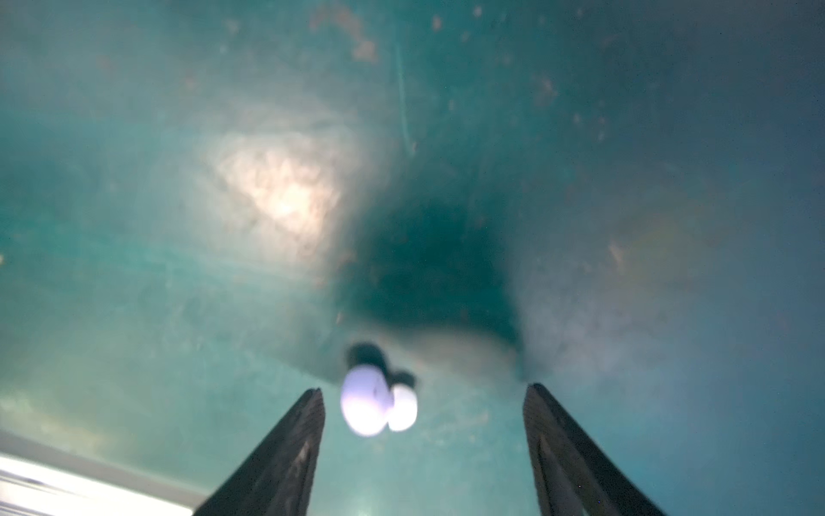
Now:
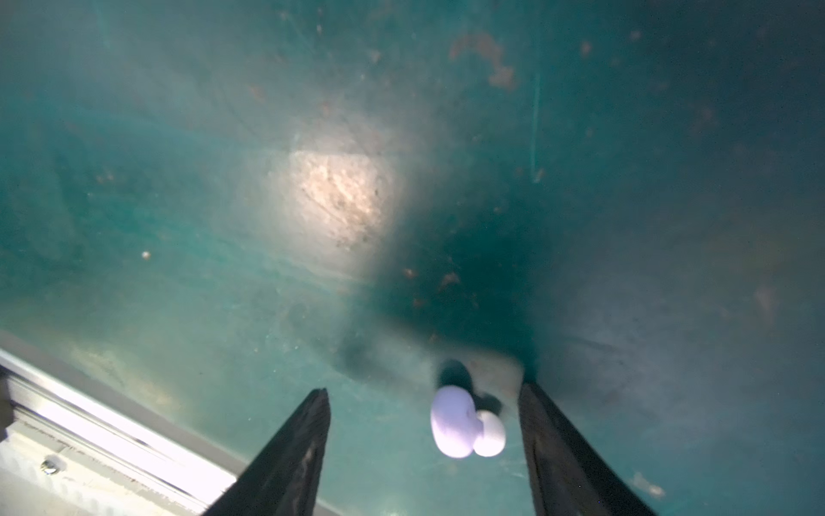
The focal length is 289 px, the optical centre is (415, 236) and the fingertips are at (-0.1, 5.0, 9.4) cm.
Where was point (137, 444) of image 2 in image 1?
[27, 485]
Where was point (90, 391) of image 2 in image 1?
out of view
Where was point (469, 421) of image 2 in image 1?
[378, 397]
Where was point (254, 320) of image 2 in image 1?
[145, 321]
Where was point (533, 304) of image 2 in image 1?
[432, 275]
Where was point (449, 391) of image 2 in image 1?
[359, 371]
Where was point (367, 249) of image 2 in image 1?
[258, 232]
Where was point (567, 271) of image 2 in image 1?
[455, 240]
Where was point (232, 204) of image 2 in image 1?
[98, 193]
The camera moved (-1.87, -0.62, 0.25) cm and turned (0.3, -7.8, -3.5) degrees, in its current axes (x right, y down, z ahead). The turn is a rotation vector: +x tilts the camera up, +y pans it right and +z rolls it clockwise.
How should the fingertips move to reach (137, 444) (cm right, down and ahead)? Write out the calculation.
Match in image 1: (27, 485)
Lens distortion: small
Without the rotation = (27, 485) rotated by (-0.3, 7.8, 3.5) degrees = (108, 430)
Shift in x = 108 - 137 = -29 px
Pixels from centre = 108 - 415 = -307 px
Depth = (focal length * move right - pixels from centre * move ahead) / shift = (289 * (-1.87) - (-307) * 0.25) / (-29) = (-540.43 - (-76.75)) / (-29) = -463.68 / (-29) = 16.0 cm
Right of the camera ~ -15.4 cm
Down from the camera ~ 10.8 cm
Offset = (right, down, depth) - fingertips = (-15.4, 10.8, 16.0) - (-0.1, 5.0, 9.4) = (-15.3, 5.8, 6.6) cm
If I closed now, would that point be between the fingertips? no
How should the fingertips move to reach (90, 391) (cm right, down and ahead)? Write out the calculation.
Match in image 1: out of view, so can't triangulate
Depth by eye ~ 14.4 cm
Right of the camera ~ -16.2 cm
Down from the camera ~ 7.2 cm
Offset = (right, down, depth) - fingertips = (-16.2, 7.2, 14.4) - (-0.1, 5.0, 9.4) = (-16.1, 2.2, 5.0) cm
If I closed now, would that point be between the fingertips? no
